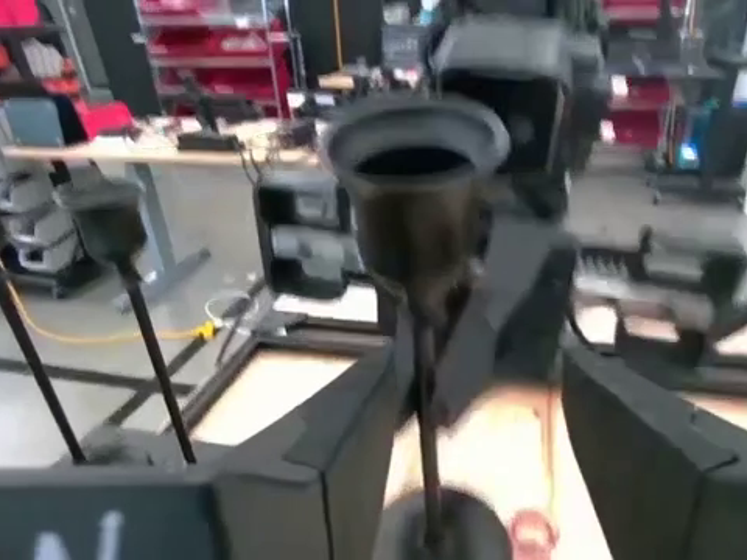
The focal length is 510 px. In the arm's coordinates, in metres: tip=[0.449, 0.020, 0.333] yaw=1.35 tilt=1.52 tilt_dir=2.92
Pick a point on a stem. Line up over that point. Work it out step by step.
Stem: at (425, 408)
Spot straight below the gripper: (483, 372)
Offset right in the picture ≈ -0.013 m
Offset up in the picture ≈ 0.017 m (measured parallel to the ground, though from here the point appears below the landing spot)
Picture right, in the arm's axes = (cos(yaw), sin(yaw)) = (cos(1.35), sin(1.35)) = (0.219, 0.976)
Picture up, in the arm's axes = (-sin(yaw), cos(yaw)) = (-0.976, 0.219)
Move = offset right · picture right + offset up · picture up = -0.013 · (0.219, 0.976) + 0.017 · (-0.976, 0.219) = (-0.019, -0.009) m
Target = tip + move = (0.449, 0.020) + (-0.019, -0.009) = (0.430, 0.011) m
Length of the move = √((-0.019)² + (-0.009)²) = 0.021 m
Lined up to begin with (within 0.02 m)? 0.021 ≥ 0.02, so no
